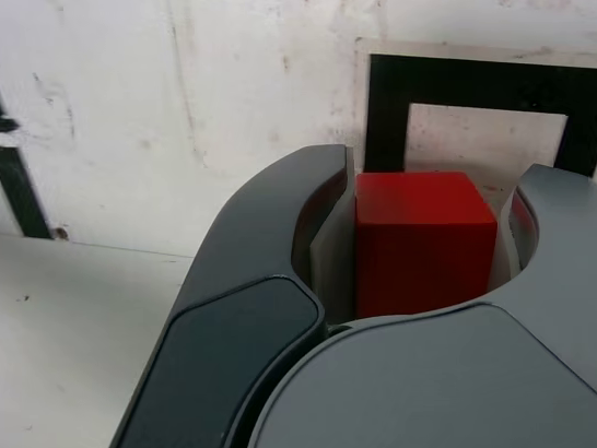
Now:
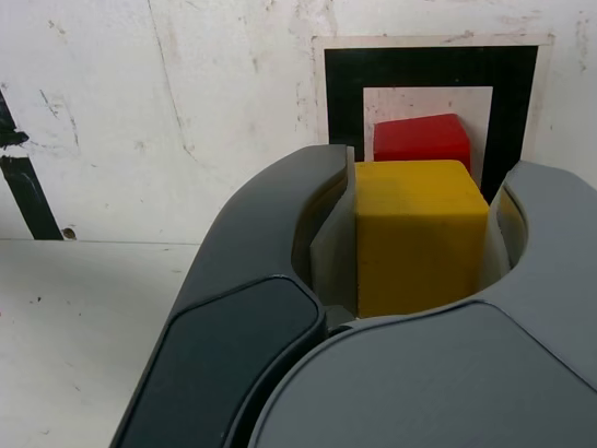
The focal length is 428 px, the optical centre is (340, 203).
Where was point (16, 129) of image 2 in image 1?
[5, 115]
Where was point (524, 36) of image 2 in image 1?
out of view
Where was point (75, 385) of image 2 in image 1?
[62, 387]
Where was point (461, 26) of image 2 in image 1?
[540, 40]
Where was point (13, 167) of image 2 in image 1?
[0, 157]
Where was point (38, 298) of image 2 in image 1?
[26, 297]
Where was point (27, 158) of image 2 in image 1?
[17, 149]
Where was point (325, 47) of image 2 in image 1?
[371, 51]
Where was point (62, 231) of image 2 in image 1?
[54, 230]
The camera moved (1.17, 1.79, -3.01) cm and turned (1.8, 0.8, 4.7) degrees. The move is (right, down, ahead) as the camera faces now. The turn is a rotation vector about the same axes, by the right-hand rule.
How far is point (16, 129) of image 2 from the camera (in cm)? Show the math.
Match in image 1: (5, 115)
Lens distortion: small
With the camera's turn undone = (5, 115) rotated by (-1.8, -0.8, -4.7) degrees = (-9, 156)
Parallax in y = 156 - 129 = 27 px
Pixels from centre = 156 - 203 = -47 px
Depth = (focal length * move down - pixels from centre * move ahead) / parallax = (428 * 1.79 - (-47) * (-3.01)) / 27 = (766.12 - 141.47) / 27 = 624.65 / 27 = 23.1 cm
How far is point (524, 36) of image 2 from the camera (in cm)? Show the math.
Match in image 1: out of view, so can't triangulate
Depth: about 18.4 cm
